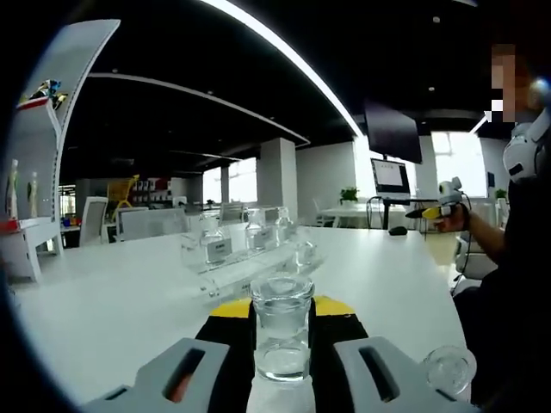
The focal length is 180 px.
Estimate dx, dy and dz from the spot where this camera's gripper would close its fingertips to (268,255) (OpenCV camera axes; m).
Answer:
(-0.025, 0.043, 0.245)

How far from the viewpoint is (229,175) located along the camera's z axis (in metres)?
6.070

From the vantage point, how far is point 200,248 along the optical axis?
0.888 feet

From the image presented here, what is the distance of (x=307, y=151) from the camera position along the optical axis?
5692 mm

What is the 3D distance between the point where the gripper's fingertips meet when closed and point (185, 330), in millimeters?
191

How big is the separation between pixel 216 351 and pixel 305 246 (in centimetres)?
40.9

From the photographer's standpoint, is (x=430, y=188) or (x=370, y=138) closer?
(x=370, y=138)

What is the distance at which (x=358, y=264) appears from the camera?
1.445ft

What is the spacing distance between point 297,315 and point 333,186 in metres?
5.471

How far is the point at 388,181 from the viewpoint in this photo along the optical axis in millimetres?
1012

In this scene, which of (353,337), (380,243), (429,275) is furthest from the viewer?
(380,243)

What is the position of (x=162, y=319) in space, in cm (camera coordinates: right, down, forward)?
(-18.7, 17.2, 20.1)

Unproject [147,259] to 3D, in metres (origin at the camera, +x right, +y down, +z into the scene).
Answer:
(-0.451, 0.167, 0.477)

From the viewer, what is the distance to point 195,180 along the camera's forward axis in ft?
19.777

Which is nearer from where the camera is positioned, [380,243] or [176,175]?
[380,243]

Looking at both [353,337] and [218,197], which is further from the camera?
[218,197]

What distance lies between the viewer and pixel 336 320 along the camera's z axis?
0.071m

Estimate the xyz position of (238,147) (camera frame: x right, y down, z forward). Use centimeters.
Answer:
(-135.6, -195.5, 538.1)

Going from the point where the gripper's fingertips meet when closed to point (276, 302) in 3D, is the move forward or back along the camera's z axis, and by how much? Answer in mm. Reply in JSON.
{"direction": "back", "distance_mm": 38}

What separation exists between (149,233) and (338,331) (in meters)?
1.134

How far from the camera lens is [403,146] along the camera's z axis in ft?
3.139

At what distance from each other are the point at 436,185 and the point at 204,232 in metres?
5.475

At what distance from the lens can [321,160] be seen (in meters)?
5.443

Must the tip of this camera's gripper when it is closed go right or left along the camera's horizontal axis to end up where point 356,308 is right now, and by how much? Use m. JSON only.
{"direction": "right", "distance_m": 0.124}

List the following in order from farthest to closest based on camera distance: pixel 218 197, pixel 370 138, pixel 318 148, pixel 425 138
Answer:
pixel 218 197 → pixel 318 148 → pixel 425 138 → pixel 370 138

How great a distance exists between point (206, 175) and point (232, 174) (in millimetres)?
972

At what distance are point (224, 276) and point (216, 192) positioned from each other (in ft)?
20.292
